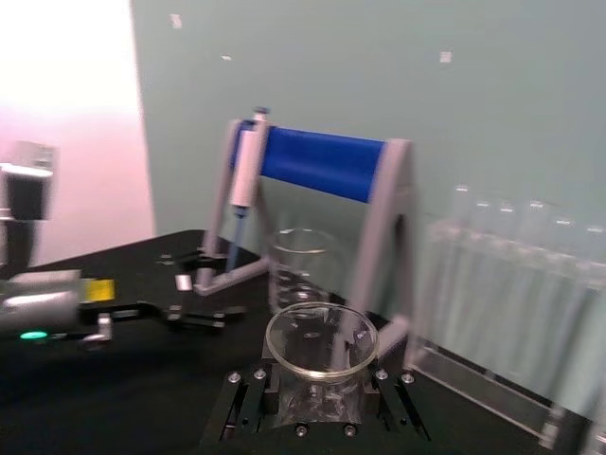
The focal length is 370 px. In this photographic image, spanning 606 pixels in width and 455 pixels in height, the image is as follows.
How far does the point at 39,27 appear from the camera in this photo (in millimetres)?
769

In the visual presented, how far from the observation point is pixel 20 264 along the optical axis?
0.288 meters

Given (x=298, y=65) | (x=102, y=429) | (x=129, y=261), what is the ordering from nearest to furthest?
(x=102, y=429)
(x=298, y=65)
(x=129, y=261)

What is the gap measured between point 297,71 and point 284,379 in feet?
1.711

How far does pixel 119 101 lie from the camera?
3.009 feet

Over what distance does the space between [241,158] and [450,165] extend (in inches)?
10.49

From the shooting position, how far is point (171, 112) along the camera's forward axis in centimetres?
86.1

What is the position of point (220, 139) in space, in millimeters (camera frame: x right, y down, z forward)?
(-163, -178, 755)

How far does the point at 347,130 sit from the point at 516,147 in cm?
22.1

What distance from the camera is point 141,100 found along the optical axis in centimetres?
95.0

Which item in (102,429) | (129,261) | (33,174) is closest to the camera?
(33,174)

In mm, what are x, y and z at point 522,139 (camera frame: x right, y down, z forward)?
(226, -90, 377)

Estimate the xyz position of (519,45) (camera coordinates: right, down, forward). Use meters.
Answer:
(0.213, -0.177, 0.360)

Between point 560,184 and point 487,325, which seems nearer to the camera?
point 560,184

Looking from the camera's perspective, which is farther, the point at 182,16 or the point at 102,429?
the point at 182,16

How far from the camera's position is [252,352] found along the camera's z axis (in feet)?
1.538

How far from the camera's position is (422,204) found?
0.474 meters

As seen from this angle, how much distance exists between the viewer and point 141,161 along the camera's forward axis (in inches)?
39.47

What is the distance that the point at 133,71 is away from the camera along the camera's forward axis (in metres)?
0.917

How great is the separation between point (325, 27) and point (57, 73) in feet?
2.124

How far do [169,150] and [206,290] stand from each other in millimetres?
466

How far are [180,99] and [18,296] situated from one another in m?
0.621

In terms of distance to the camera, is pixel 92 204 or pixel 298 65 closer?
pixel 298 65
